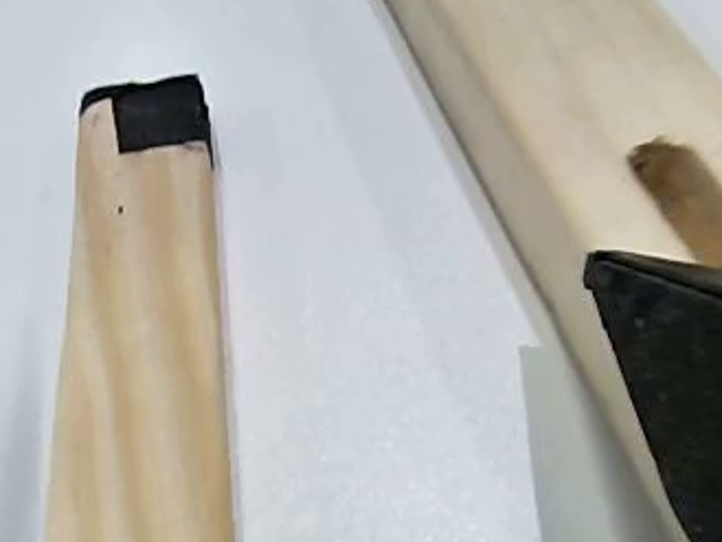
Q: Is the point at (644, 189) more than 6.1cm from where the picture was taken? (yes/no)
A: Yes
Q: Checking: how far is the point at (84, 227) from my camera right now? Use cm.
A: 10.7cm
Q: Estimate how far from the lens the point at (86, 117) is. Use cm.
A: 11.7cm
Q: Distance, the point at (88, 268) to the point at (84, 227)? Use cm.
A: 0.8cm
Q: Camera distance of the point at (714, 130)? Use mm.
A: 110mm
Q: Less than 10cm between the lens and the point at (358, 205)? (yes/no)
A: No
